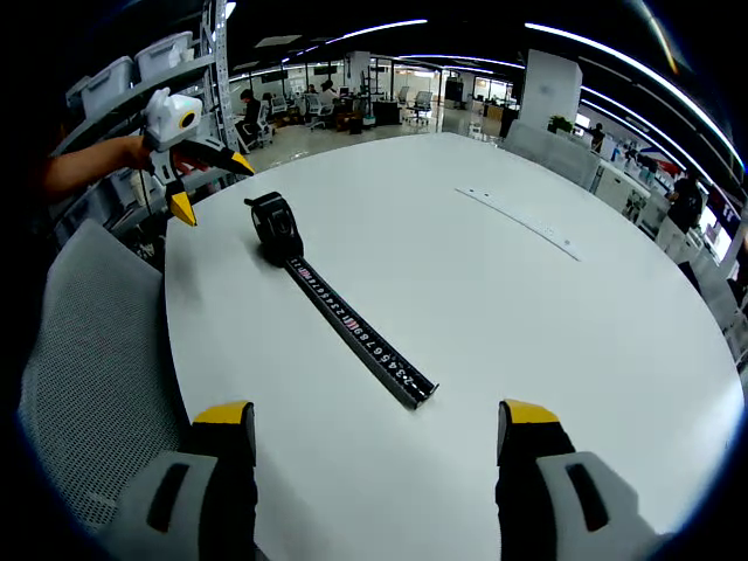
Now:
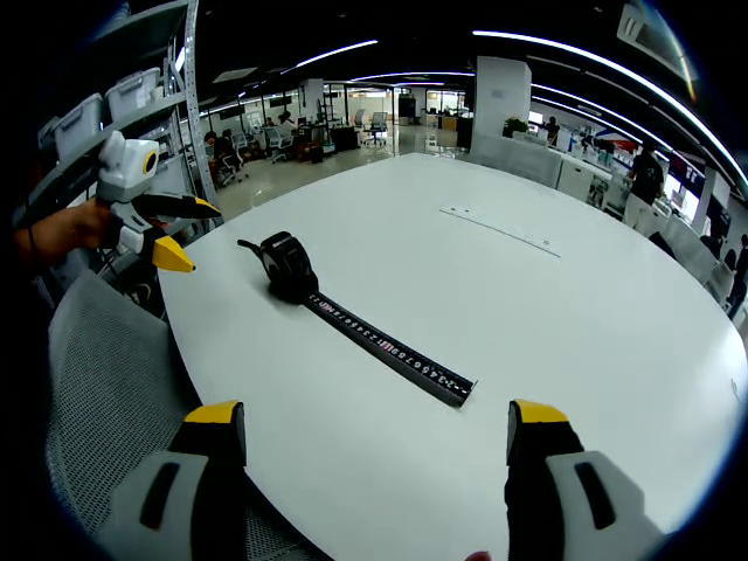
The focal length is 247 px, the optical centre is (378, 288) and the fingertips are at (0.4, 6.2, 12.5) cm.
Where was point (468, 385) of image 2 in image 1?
[428, 387]
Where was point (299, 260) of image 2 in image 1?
[283, 221]
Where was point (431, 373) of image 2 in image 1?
[391, 364]
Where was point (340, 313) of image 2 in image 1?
[315, 281]
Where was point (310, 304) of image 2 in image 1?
[289, 268]
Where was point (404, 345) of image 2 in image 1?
[370, 326]
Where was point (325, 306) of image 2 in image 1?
[303, 272]
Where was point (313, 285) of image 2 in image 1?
[298, 249]
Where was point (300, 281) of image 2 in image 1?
[283, 243]
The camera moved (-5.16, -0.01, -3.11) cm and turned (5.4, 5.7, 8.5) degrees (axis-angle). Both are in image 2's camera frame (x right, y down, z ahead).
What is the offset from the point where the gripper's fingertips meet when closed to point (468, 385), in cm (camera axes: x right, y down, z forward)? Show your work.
In image 1: (428, 387)
Lens distortion: too large to triangulate
Depth ≈ 21.8 cm
Right of the camera ≈ 8.8 cm
Down from the camera ≈ 9.5 cm
From the fingertips = (right, down, depth) - fingertips = (8.8, 9.5, 21.8) - (0.4, 6.2, 12.5) = (8.4, 3.3, 9.3) cm
Between the fingers? no
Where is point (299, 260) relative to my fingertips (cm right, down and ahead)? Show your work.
In image 1: (283, 221)
Lens distortion: too large to triangulate
Depth ≈ 30.6 cm
Right of the camera ≈ -10.1 cm
Down from the camera ≈ -3.7 cm
From the fingertips = (right, down, depth) - fingertips = (-10.1, -3.7, 30.6) - (0.4, 6.2, 12.5) = (-10.5, -9.9, 18.1) cm
Between the fingers? no
